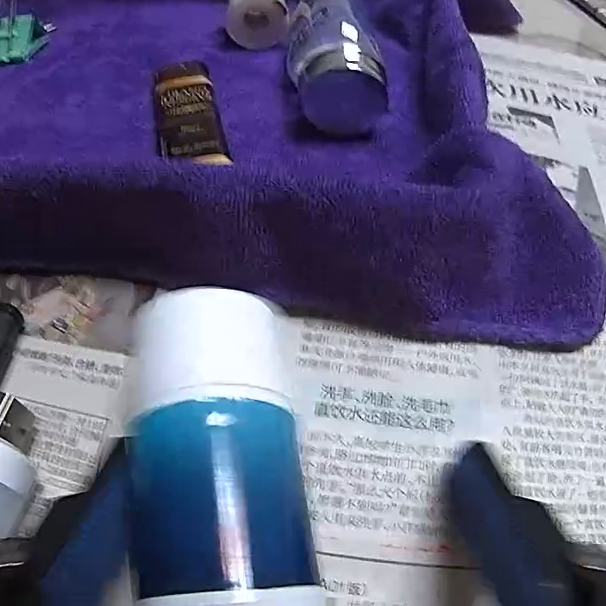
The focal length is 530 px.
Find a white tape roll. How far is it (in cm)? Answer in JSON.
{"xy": [257, 13], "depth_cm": 21.9}
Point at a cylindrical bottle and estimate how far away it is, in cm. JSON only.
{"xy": [228, 592], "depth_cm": 7.8}
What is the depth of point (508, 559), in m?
0.08
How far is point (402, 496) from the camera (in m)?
0.12
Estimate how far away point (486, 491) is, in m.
0.09
